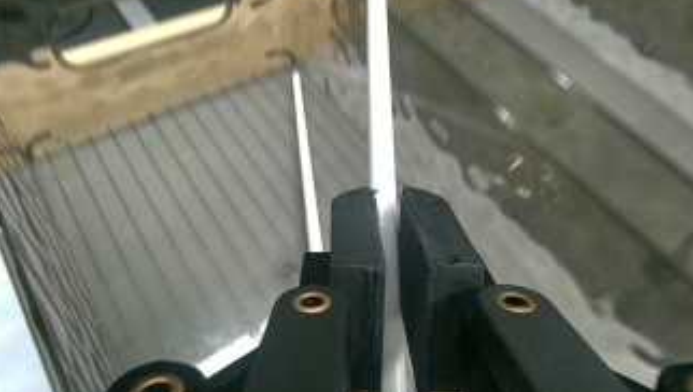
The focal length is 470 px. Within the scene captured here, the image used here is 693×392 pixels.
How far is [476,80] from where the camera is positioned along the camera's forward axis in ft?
0.697

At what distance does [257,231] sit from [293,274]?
1.06 inches

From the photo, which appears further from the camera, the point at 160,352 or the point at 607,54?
the point at 607,54

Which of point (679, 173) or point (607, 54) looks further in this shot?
point (607, 54)

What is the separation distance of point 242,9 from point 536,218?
0.179 meters

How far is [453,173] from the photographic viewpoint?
20.3 cm

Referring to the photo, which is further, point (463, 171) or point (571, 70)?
point (571, 70)

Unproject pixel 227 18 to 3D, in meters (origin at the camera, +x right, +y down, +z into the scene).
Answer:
(-0.062, -0.092, 0.242)

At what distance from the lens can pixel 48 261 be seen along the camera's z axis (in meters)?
0.149

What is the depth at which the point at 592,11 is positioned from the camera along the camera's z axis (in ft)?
1.034

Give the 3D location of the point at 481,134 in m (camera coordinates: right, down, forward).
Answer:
(0.052, -0.024, 0.180)

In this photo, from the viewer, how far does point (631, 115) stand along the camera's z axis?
11.37 inches

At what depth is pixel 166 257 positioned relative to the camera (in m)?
0.199

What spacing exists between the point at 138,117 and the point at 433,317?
0.213m

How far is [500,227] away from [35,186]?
0.206 metres

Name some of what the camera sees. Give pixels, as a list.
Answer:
- white chopstick [379,78]

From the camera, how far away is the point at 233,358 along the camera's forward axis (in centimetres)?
17.9

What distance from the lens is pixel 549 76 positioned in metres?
0.182
